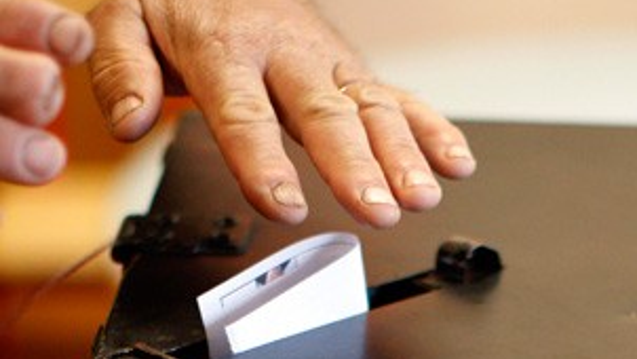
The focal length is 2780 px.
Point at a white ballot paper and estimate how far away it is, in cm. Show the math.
Location: (285, 294)
Opposite edges: (205, 330), (361, 260)
Size in the image = sqrt((361 - 205)^2 + (330 - 260)^2) = 171 px
Physical size ≈ 7.1 cm
Depth = focal length * physical size / size in the image = 2780 * 7.1 / 171 = 115.4 cm
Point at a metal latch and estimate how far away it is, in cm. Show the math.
Location: (182, 235)
Opposite edges: (117, 239), (252, 231)
Size in the image = sqrt((252 - 117)^2 + (239 - 231)^2) = 135 px
Physical size ≈ 6.0 cm
Depth = focal length * physical size / size in the image = 2780 * 6.0 / 135 = 123.6 cm
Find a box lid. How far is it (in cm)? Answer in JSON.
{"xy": [589, 305], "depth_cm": 119.4}
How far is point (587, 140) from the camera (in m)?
1.413
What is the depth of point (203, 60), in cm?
122.9
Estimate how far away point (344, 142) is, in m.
1.170
